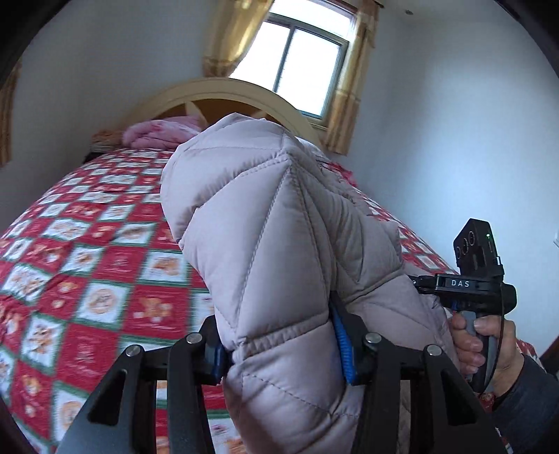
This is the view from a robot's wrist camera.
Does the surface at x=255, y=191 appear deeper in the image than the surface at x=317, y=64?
nope

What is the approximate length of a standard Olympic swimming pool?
Approximately 50 metres.

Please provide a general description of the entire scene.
The photo shows a bedroom with a bed covered in a red, green and white patterned spread, beneath a tall window with yellowish curtains. A pale, quilted puffer garment is held up in the foreground by black gripper fingers. At the right, a person's hand grasps a black device.

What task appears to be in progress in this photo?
A padded garment is being lifted or moved above a bed, with a person's hand on a hand-held gripper.

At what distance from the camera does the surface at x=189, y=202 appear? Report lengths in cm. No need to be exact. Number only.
11

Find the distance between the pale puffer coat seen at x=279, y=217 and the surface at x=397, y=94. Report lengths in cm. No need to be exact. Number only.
243

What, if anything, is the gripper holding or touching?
The gripper is holding a pale, quilted puffer garment.

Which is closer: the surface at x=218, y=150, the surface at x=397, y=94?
surface at x=218, y=150

